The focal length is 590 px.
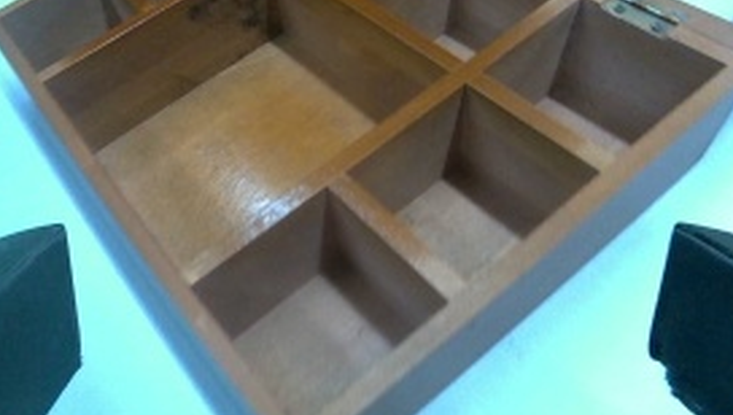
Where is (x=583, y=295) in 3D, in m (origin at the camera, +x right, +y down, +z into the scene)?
(0.077, 0.032, 0.218)

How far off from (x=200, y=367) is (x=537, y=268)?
0.124 meters

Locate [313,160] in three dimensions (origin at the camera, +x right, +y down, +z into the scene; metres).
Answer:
(-0.024, -0.021, 0.259)

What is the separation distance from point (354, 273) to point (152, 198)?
102 mm

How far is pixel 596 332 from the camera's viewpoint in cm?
21.0

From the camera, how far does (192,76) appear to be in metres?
0.286

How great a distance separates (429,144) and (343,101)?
0.071 m

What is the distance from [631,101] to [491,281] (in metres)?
0.118

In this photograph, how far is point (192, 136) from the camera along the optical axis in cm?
27.3

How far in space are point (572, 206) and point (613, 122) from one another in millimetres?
90

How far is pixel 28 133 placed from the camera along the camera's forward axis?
28.8cm

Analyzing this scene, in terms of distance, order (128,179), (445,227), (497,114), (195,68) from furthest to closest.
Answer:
1. (195,68)
2. (128,179)
3. (445,227)
4. (497,114)

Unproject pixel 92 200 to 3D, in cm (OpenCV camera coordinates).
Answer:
(-12.7, -0.3, 26.1)

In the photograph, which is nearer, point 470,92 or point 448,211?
point 470,92

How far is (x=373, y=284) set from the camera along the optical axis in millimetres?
210

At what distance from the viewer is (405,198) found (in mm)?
236

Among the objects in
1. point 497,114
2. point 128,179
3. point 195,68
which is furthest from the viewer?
point 195,68

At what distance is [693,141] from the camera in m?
0.211

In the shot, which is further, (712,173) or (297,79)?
(297,79)

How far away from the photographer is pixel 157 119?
0.281 m

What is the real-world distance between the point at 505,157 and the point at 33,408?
7.04 inches

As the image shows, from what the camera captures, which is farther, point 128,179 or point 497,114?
point 128,179

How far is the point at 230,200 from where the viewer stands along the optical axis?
251 mm
